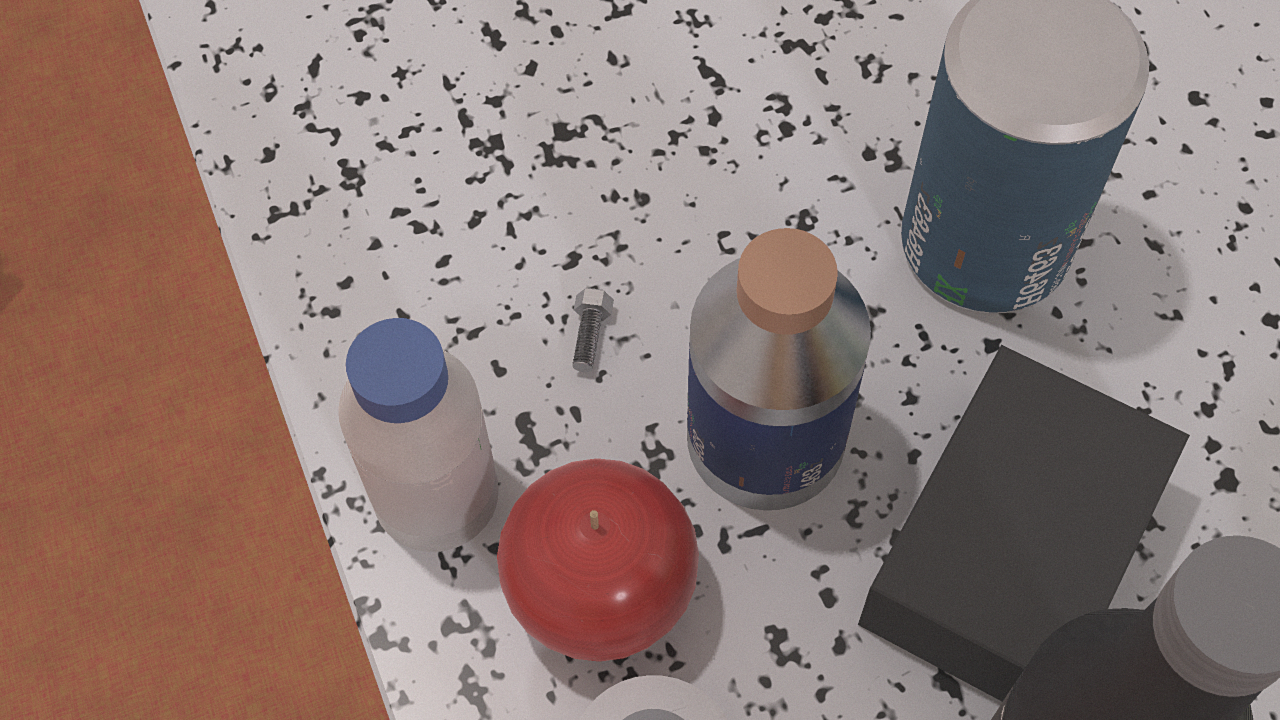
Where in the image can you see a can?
[1019,146]

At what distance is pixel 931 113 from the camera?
0.584 meters

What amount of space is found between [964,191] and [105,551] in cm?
104.9

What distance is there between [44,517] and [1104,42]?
44.92 inches

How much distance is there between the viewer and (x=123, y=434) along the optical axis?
148.9cm

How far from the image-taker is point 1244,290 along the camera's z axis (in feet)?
2.134

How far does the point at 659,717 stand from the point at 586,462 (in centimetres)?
8.9

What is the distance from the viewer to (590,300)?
2.093 feet

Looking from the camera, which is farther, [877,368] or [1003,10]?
[877,368]

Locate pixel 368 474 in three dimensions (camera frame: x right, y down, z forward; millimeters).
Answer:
(-88, 37, 556)

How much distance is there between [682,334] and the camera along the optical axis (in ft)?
2.116

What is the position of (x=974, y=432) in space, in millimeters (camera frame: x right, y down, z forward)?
(114, 25, 581)

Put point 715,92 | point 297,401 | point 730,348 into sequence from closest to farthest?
point 730,348
point 297,401
point 715,92

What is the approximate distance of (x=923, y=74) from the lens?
69.7 cm

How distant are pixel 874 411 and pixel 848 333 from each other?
100 millimetres

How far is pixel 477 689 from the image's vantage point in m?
0.585

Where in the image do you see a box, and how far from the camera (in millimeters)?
(1020, 523), 566 millimeters

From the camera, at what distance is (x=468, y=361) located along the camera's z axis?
64.1 cm

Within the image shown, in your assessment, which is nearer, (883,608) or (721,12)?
(883,608)
